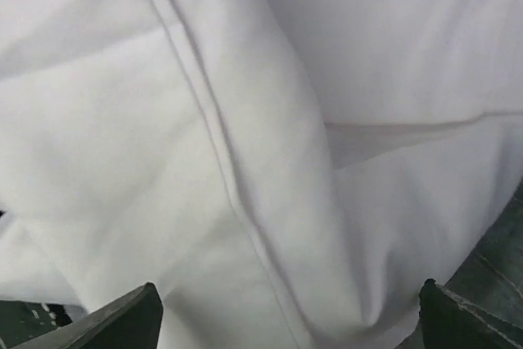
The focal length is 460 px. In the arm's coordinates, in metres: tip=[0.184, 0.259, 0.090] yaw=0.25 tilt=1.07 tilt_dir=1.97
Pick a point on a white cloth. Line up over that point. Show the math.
White cloth: at (112, 110)
Where the gripper would land: (288, 293)
Gap right in the image ≈ -0.050 m
Gap up in the image ≈ 0.056 m
Image right, in the arm's axes = (cos(yaw), sin(yaw)) = (cos(0.25), sin(0.25)) = (0.969, 0.247)
Image up, in the arm's axes = (-sin(yaw), cos(yaw)) = (-0.247, 0.969)
Move = gap right × image right + gap up × image up = -0.050 × (0.969, 0.247) + 0.056 × (-0.247, 0.969) = (-0.062, 0.042) m
New position = tip + move = (0.184, 0.259) + (-0.062, 0.042) = (0.122, 0.301) m
Distance to move = √((-0.062)² + 0.042²) = 0.075 m
Lined up before moving (within 0.02 m)? 0.075 ≥ 0.02, so no
